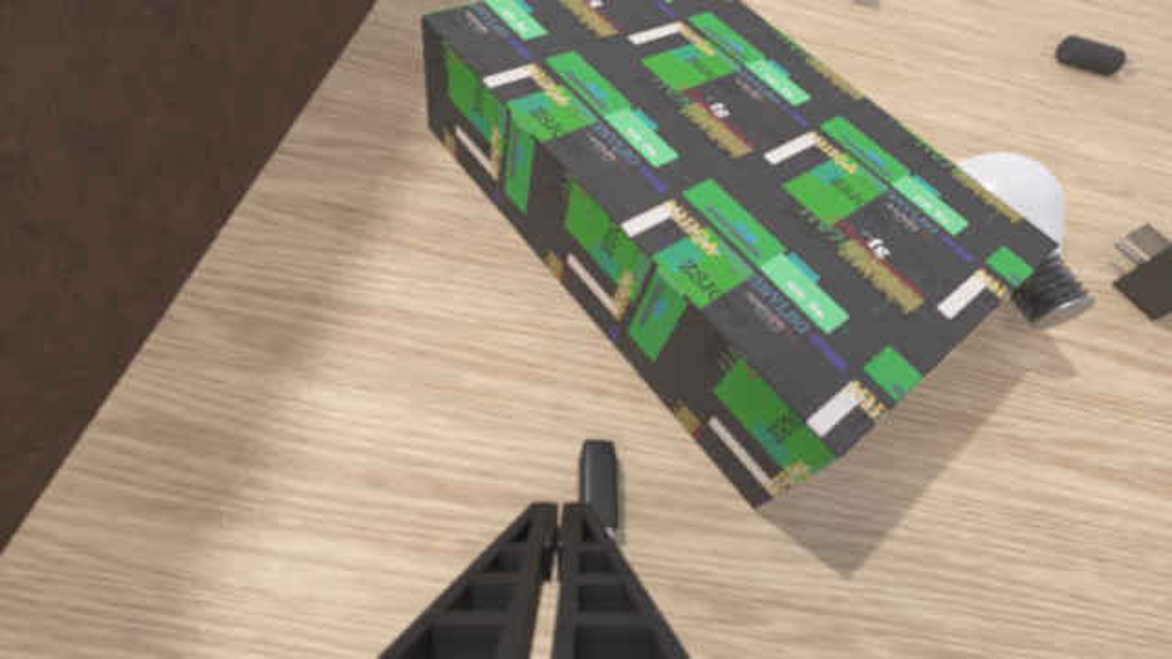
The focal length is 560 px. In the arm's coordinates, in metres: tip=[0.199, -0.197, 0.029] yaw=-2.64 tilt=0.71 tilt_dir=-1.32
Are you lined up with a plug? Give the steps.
Plug: at (599, 480)
Spot straight below the gripper: (539, 554)
Gap right in the picture ~ 0.018 m
Gap up in the picture ~ 0.022 m
Picture right, in the arm's axes = (cos(yaw), sin(yaw)) = (cos(-2.64), sin(-2.64)) = (-0.877, -0.481)
Picture up, in the arm's axes = (-sin(yaw), cos(yaw)) = (0.481, -0.877)
Move = gap right * picture right + gap up * picture up = 0.018 * (-0.877, -0.481) + 0.022 * (0.481, -0.877) = (-0.005, -0.028) m
Target = tip + move = (0.199, -0.197) + (-0.005, -0.028) = (0.194, -0.225) m
Distance to move = sqrt((-0.005)**2 + (-0.028)**2) = 0.028 m
Lined up (within 0.02 m)? 0.028 >= 0.02, so no
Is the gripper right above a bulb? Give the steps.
Bulb: at (1042, 207)
Spot straight below the gripper: (539, 554)
Gap right in the picture ~ 0.211 m
Gap up in the picture ~ 0.144 m
Picture right, in the arm's axes = (cos(yaw), sin(yaw)) = (cos(-2.64), sin(-2.64)) = (-0.877, -0.481)
Picture up, in the arm's axes = (-sin(yaw), cos(yaw)) = (0.481, -0.877)
Move = gap right * picture right + gap up * picture up = 0.211 * (-0.877, -0.481) + 0.144 * (0.481, -0.877) = (-0.116, -0.228) m
Target = tip + move = (0.199, -0.197) + (-0.116, -0.228) = (0.083, -0.425) m
Distance to move = sqrt((-0.116)**2 + (-0.228)**2) = 0.256 m
Lined up (within 0.02 m)? 0.256 >= 0.02, so no
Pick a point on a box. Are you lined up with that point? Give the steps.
Box: at (726, 215)
Spot straight below the gripper: (539, 554)
Gap right in the picture ~ 0.055 m
Gap up in the picture ~ 0.106 m
Picture right, in the arm's axes = (cos(yaw), sin(yaw)) = (cos(-2.64), sin(-2.64)) = (-0.877, -0.481)
Picture up, in the arm's axes = (-sin(yaw), cos(yaw)) = (0.481, -0.877)
Move = gap right * picture right + gap up * picture up = 0.055 * (-0.877, -0.481) + 0.106 * (0.481, -0.877) = (0.003, -0.119) m
Target = tip + move = (0.199, -0.197) + (0.003, -0.119) = (0.202, -0.316) m
Distance to move = sqrt(0.003**2 + (-0.119)**2) = 0.119 m
Lined up (within 0.02 m)? 0.119 >= 0.02, so no
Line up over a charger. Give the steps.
Charger: at (1149, 275)
Spot straight below the gripper: (539, 554)
Gap right in the picture ~ 0.314 m
Gap up in the picture ~ 0.148 m
Picture right, in the arm's axes = (cos(yaw), sin(yaw)) = (cos(-2.64), sin(-2.64)) = (-0.877, -0.481)
Picture up, in the arm's axes = (-sin(yaw), cos(yaw)) = (0.481, -0.877)
Move = gap right * picture right + gap up * picture up = 0.314 * (-0.877, -0.481) + 0.148 * (0.481, -0.877) = (-0.204, -0.281) m
Target = tip + move = (0.199, -0.197) + (-0.204, -0.281) = (-0.005, -0.478) m
Distance to move = sqrt((-0.204)**2 + (-0.281)**2) = 0.347 m
Lined up already (within 0.02 m)? 0.347 >= 0.02, so no
